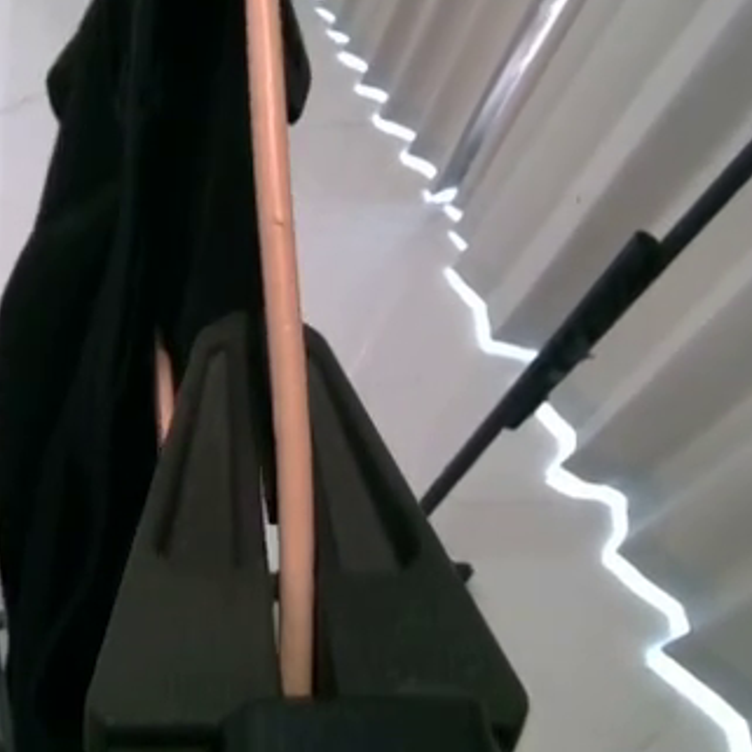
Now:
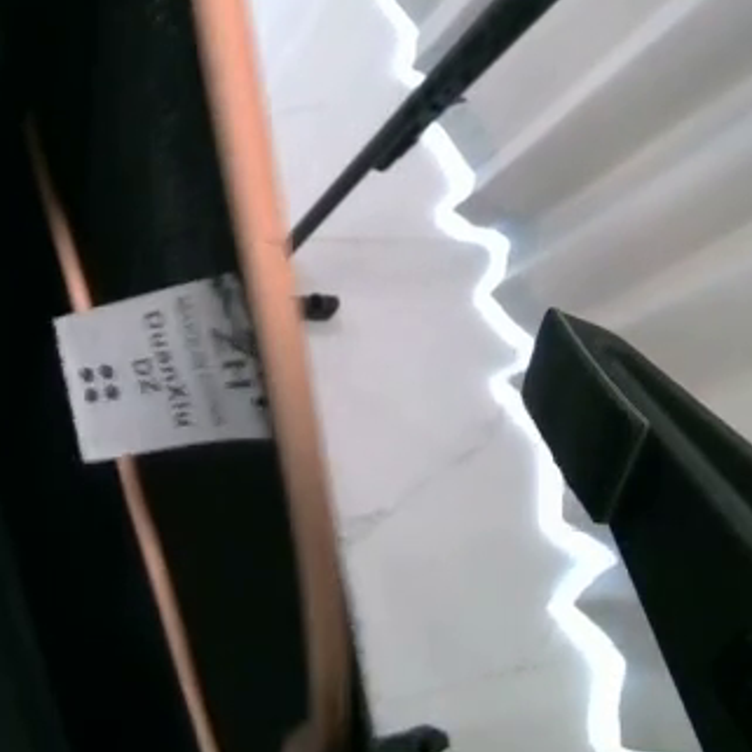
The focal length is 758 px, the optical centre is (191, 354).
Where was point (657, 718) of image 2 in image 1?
out of view
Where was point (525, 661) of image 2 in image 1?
out of view
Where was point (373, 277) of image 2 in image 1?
[493, 540]
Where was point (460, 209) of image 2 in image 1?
[568, 466]
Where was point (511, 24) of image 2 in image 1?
[618, 289]
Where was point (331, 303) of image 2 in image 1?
[463, 570]
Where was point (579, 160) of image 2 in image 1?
[684, 411]
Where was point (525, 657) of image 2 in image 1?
out of view
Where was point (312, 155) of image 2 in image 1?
[413, 424]
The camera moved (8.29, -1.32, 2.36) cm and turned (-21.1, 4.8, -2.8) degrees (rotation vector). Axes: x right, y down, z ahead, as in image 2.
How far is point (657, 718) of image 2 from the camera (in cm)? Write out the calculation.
Same point in image 1: out of view, so can't triangulate
Estimated depth: about 124.8 cm
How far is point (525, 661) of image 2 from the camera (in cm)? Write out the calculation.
Same point in image 1: out of view, so can't triangulate
Estimated depth: about 122.3 cm
